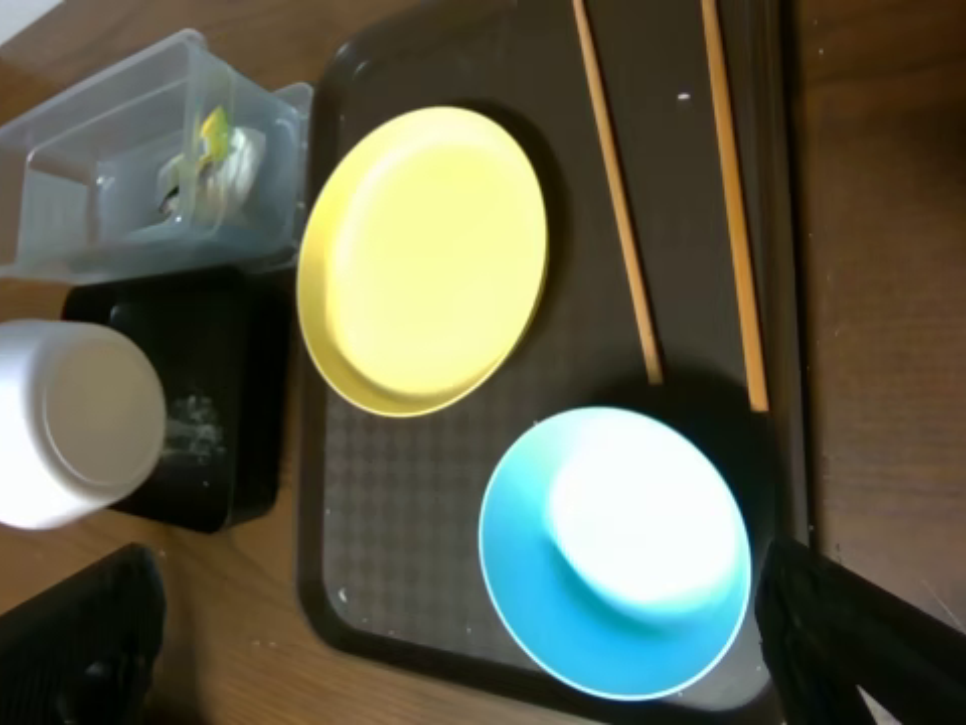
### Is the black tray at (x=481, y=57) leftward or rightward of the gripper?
The answer is right.

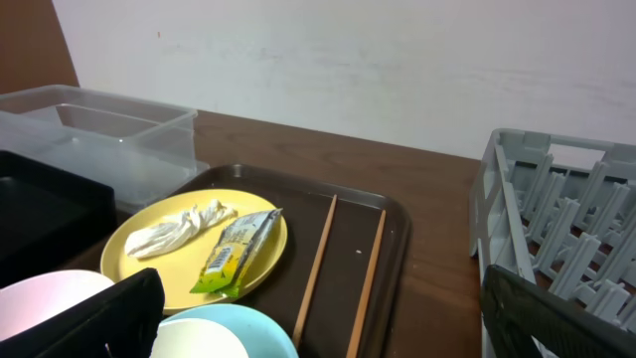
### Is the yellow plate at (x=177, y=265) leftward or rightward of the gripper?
The answer is left.

